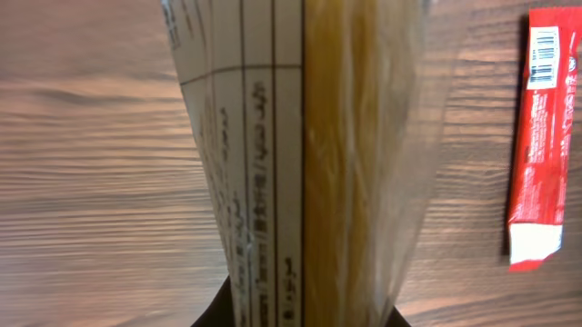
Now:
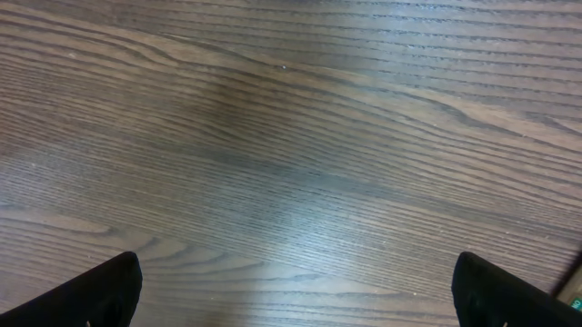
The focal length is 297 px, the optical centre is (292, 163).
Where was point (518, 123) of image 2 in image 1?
[129, 87]
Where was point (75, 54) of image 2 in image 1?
out of view
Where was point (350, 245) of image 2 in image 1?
[46, 277]
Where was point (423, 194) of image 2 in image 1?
[84, 194]
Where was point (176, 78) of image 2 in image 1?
out of view
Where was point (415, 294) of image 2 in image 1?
[151, 315]
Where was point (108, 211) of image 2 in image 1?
out of view
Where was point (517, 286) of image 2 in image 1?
on the gripper
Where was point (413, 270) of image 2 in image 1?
[130, 285]
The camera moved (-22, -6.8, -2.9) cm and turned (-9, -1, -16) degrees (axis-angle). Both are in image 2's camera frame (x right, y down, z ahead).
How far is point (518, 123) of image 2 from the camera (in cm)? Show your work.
In image 1: (129, 87)
Lens distortion: small
Corrected for the turn = (129, 87) rotated by (9, 1, 16) degrees = (160, -9)
Parallax in x = 160 - 518 = -358 px
Pixels from centre = 160 - 292 = -132 px
Depth = (focal length × move right - pixels from centre × move ahead) / parallax = (297 × (-22) - (-132) × (-2.9)) / (-358) = (-6534 - 382.8) / (-358) = -6916.8 / (-358) = 19.3 cm
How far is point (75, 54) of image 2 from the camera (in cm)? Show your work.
In image 1: out of view, so can't triangulate
Depth by eye ≈ 20.1 cm
